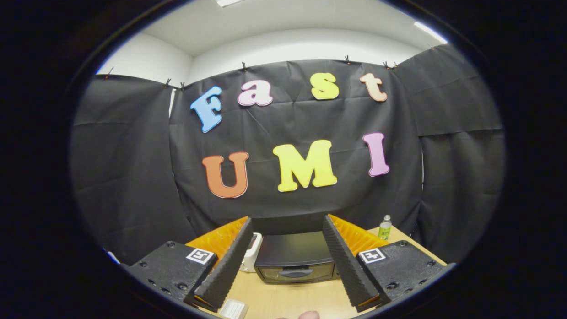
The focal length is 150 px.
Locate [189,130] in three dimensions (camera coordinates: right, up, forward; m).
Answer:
(-0.682, 0.243, 0.886)

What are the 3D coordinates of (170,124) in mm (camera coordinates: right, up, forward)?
(-861, 306, 831)

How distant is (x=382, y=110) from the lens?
83.5cm

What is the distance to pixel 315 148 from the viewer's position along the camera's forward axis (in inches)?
33.51

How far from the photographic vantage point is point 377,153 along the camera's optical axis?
822 millimetres

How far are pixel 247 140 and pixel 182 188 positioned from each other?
0.609 metres

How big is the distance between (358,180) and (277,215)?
548mm

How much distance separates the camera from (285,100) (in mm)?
862

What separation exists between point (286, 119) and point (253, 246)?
79.0cm

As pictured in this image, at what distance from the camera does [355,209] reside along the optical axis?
0.817 m

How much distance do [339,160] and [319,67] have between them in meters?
0.770

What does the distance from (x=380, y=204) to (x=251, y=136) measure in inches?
39.53

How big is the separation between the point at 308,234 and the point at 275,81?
3.383 ft

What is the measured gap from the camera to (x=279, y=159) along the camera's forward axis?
856 millimetres

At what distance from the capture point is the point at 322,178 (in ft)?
2.749

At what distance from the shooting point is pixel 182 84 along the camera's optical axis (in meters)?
0.888

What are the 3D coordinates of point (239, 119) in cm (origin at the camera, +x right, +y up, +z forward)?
(-27.9, 29.1, 87.3)

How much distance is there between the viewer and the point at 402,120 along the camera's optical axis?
795 mm
